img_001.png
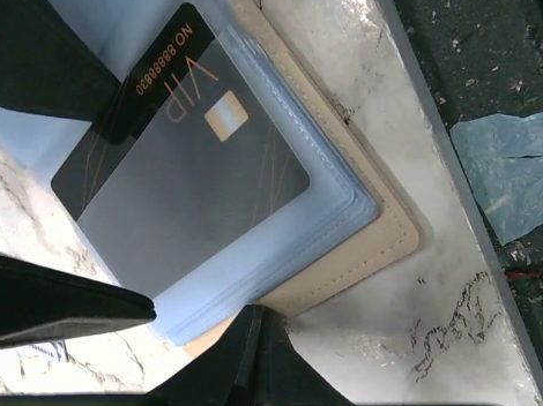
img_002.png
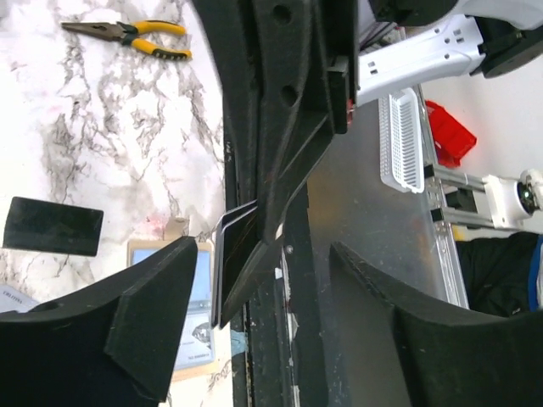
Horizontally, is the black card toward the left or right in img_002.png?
Left.
